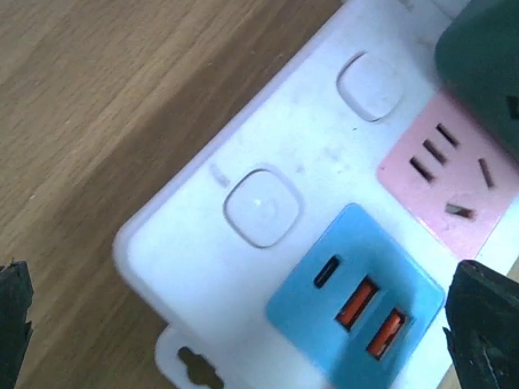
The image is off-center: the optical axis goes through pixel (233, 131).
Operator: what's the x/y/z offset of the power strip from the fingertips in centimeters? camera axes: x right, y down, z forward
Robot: (-0.6, -0.8, 0.1)
